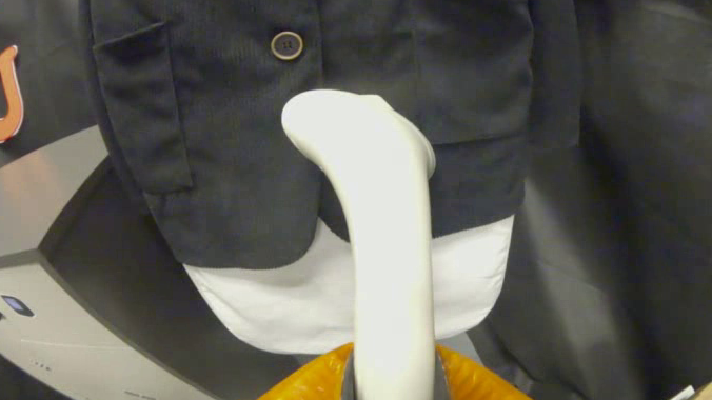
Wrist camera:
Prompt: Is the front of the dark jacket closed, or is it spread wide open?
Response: The front of the dark jacket is closed.

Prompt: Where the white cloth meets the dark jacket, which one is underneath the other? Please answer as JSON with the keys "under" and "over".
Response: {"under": "white cloth", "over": "dark jacket"}

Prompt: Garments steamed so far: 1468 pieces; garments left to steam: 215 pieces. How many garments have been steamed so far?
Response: So far, 1468 pieces have been steamed.

Prompt: What's the depth to the white curved plastic steamer seen at (381, 250)? No need to be exact. Don't use digits.
Response: thirteen centimetres

Prompt: what is distance of point (434, 7) to the camera
No need to be exact. Don't use digits.
Response: nineteen centimetres

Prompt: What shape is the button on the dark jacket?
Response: Round, like a disc

Prompt: How much distance separates the camera from point (240, 112)? No need to be exact. Don't use digits.
Response: twenty-two centimetres

